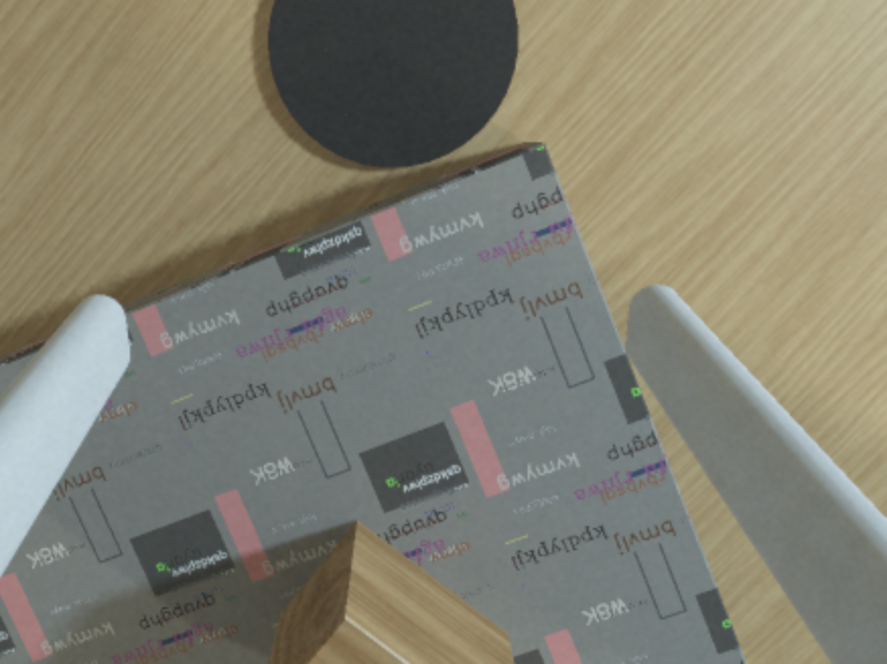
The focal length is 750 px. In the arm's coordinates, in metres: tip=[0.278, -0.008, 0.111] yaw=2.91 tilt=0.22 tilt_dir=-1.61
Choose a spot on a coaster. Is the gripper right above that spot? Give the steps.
Coaster: at (392, 39)
Where the gripper would land: (389, 240)
Gap right in the image ≈ 0.001 m
Gap up in the image ≈ 0.065 m
Image right, in the arm's axes = (cos(yaw), sin(yaw)) = (cos(2.91), sin(2.91)) = (-0.973, 0.230)
Image up, in the arm's axes = (-sin(yaw), cos(yaw)) = (-0.230, -0.973)
Move = gap right · image right + gap up · image up = 0.001 · (-0.973, 0.230) + 0.065 · (-0.230, -0.973) = (-0.016, -0.063) m
New position = tip + move = (0.278, -0.008) + (-0.016, -0.063) = (0.262, -0.071) m
Distance to move = √((-0.016)² + (-0.063)²) = 0.065 m
Lined up (within 0.02 m)? 0.065 ≥ 0.02, so no
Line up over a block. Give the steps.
Block: at (384, 640)
Where the gripper would land: (389, 240)
Gap right in the image ≈ -0.001 m
Gap up in the image ≈ -0.099 m
Image right, in the arm's axes = (cos(yaw), sin(yaw)) = (cos(2.91), sin(2.91)) = (-0.973, 0.230)
Image up, in the arm's axes = (-sin(yaw), cos(yaw)) = (-0.230, -0.973)
Move = gap right · image right + gap up · image up = -0.001 · (-0.973, 0.230) + (-0.099) · (-0.230, -0.973) = (0.024, 0.096) m
New position = tip + move = (0.278, -0.008) + (0.024, 0.096) = (0.302, 0.088) m
Distance to move = √(0.024² + 0.096²) = 0.099 m
Lined up before moving (within 0.02 m)? 0.099 ≥ 0.02, so no
